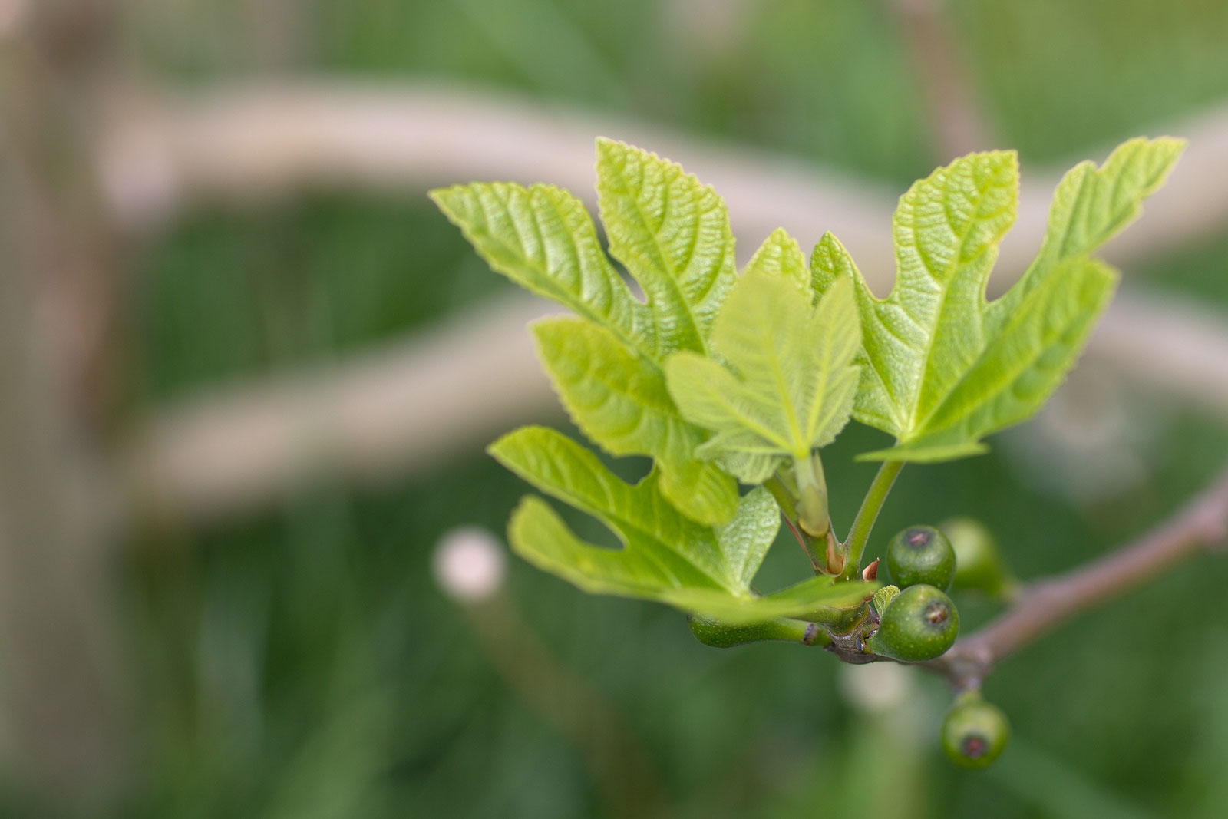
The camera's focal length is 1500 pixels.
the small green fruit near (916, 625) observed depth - 25 centimetres.
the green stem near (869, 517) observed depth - 27 centimetres.
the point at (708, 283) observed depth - 27 centimetres.
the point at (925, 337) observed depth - 27 centimetres.
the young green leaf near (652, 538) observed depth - 27 centimetres.
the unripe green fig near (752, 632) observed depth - 26 centimetres.
